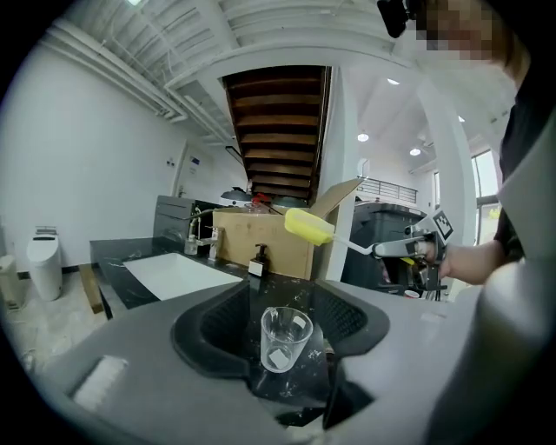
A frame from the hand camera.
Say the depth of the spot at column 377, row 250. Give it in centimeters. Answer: Close to 19.7 cm.
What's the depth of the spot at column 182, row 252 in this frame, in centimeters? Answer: That's 59.5 cm.
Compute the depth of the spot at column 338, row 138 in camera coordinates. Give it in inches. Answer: The depth is 37.0 in.
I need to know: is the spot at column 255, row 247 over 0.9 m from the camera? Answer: No.
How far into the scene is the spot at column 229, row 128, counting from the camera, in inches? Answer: Approximately 90.7 in.
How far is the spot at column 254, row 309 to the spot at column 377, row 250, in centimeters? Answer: They're about 33.1 cm apart.
